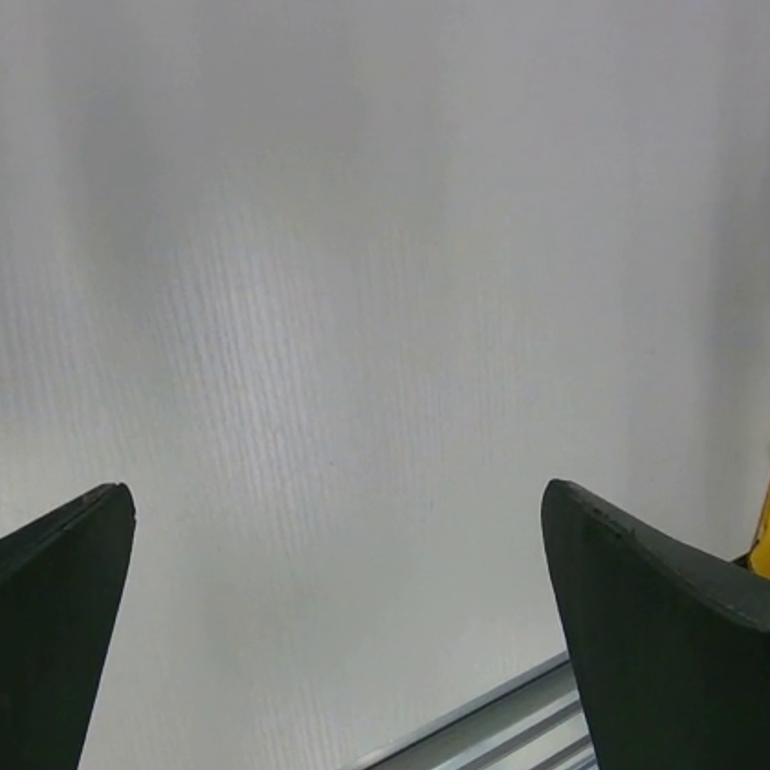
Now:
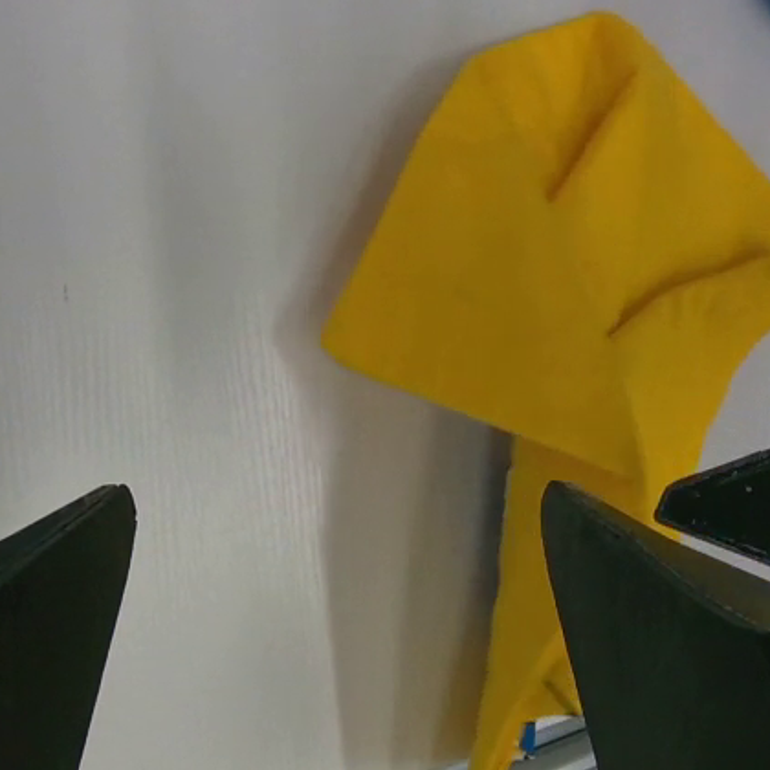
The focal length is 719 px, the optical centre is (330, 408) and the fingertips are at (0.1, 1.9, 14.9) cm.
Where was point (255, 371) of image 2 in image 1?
[200, 337]
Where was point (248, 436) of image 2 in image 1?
[197, 410]
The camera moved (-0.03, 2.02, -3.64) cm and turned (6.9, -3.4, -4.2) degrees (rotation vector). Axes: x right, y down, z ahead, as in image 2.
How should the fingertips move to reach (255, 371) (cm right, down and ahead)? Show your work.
In image 1: (200, 337)
Lens distortion: small
With the camera's turn undone = (200, 337) rotated by (-6.9, 3.4, 4.2) degrees = (247, 416)
Parallax in y = 416 - 371 = 45 px
Pixels from centre = 416 - 408 = 8 px
Depth = (focal length * move down - pixels from centre * move ahead) / parallax = (719 * 2.02 - 8 * (-3.64)) / 45 = (1452.38 - (-29.12)) / 45 = 1481.5 / 45 = 32.9 cm
Right of the camera = (x - centre x) * depth / focal length = (255 - 330) * 32.9 / 719 = -3.4 cm
Down from the camera = (y - centre y) * depth / focal length = (371 - 408) * 32.9 / 719 = -1.7 cm
Offset = (right, down, depth) - fingertips = (-3.4, -1.7, 32.9) - (0.1, 1.9, 14.9) = (-3.5, -3.6, 18.0) cm
Between the fingers? no
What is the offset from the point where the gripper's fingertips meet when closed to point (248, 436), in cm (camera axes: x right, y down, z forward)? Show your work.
In image 1: (197, 410)
Lens distortion: small
With the camera's turn undone = (197, 410) rotated by (-6.9, 3.4, 4.2) degrees = (237, 488)
Parallax in y = 488 - 436 = 52 px
Pixels from centre = 488 - 408 = 80 px
Depth = (focal length * move down - pixels from centre * move ahead) / parallax = (719 * 2.02 - 80 * (-3.64)) / 52 = (1452.38 - (-291.2)) / 52 = 1743.58 / 52 = 33.5 cm
Right of the camera = (x - centre x) * depth / focal length = (248 - 330) * 33.5 / 719 = -3.8 cm
Down from the camera = (y - centre y) * depth / focal length = (436 - 408) * 33.5 / 719 = 1.3 cm
Offset = (right, down, depth) - fingertips = (-3.8, 1.3, 33.5) - (0.1, 1.9, 14.9) = (-3.9, -0.6, 18.6) cm
Between the fingers? no
